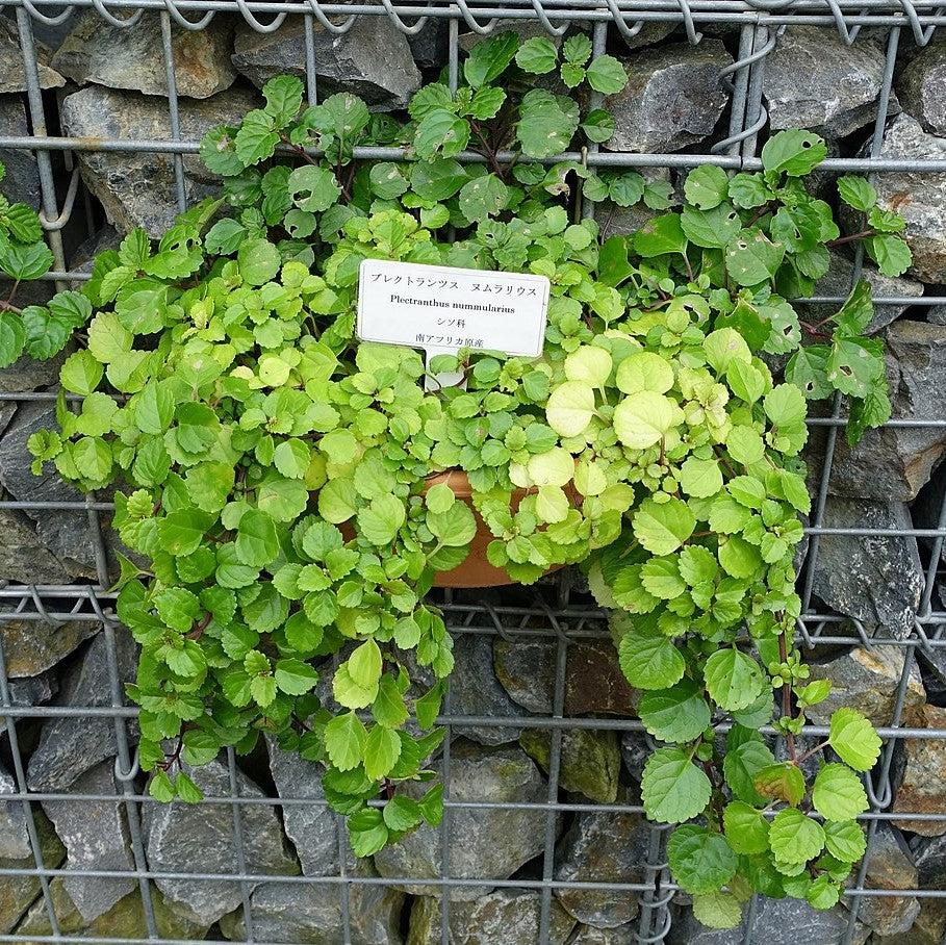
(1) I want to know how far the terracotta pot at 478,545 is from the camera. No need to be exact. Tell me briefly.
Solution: It's roughly 1003 mm from the lens.
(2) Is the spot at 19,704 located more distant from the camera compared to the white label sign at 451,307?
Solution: Yes.
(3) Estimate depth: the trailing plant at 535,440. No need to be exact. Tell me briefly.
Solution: Looks like 965 mm.
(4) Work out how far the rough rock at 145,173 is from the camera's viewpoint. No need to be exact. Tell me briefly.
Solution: Roughly 1101 mm.
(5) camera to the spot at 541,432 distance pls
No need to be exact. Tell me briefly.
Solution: I'd estimate 966 mm.
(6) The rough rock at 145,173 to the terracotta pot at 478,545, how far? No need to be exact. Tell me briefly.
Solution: Just about 366 mm.
